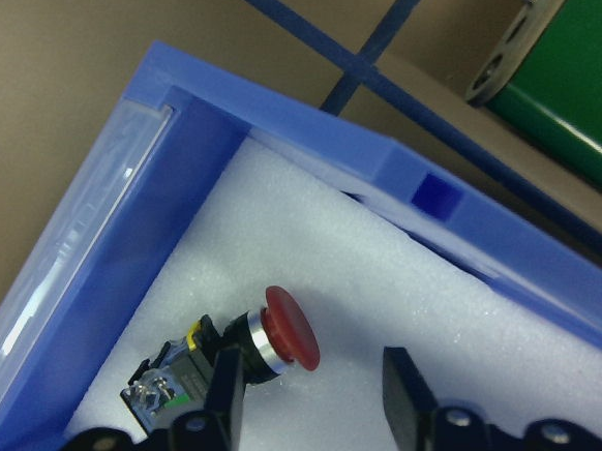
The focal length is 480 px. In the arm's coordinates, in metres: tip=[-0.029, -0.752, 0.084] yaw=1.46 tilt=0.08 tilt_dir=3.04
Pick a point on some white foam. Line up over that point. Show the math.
White foam: pixel (374, 265)
Going straight down, the gripper lands at: (305, 347)
Error right in the picture ~ 0.035 m
Error up in the picture ~ 0.027 m
Picture right, in the arm's axes = (cos(yaw), sin(yaw)) = (cos(1.46), sin(1.46)) = (0.111, 0.994)
Picture up, in the arm's axes = (-sin(yaw), cos(yaw)) = (-0.994, 0.111)
Move = error right * picture right + error up * picture up = 0.035 * (0.111, 0.994) + 0.027 * (-0.994, 0.111) = (-0.023, 0.038) m
New position = tip + move = (-0.029, -0.752) + (-0.023, 0.038) = (-0.052, -0.714) m
Distance to move = sqrt((-0.023)**2 + 0.038**2) = 0.044 m
Already lined up (within 0.02 m)? 0.044 >= 0.02, so no
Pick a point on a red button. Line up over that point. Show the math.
Red button: pixel (257, 347)
Going straight down, the gripper lands at: (305, 347)
Error right in the picture ~ -0.019 m
Error up in the picture ~ 0.002 m
Picture right, in the arm's axes = (cos(yaw), sin(yaw)) = (cos(1.46), sin(1.46)) = (0.111, 0.994)
Picture up, in the arm's axes = (-sin(yaw), cos(yaw)) = (-0.994, 0.111)
Move = error right * picture right + error up * picture up = -0.019 * (0.111, 0.994) + 0.002 * (-0.994, 0.111) = (-0.004, -0.019) m
New position = tip + move = (-0.029, -0.752) + (-0.004, -0.019) = (-0.033, -0.771) m
Distance to move = sqrt((-0.004)**2 + (-0.019)**2) = 0.019 m
Already lined up (within 0.02 m)? 0.019 < 0.02, so yes
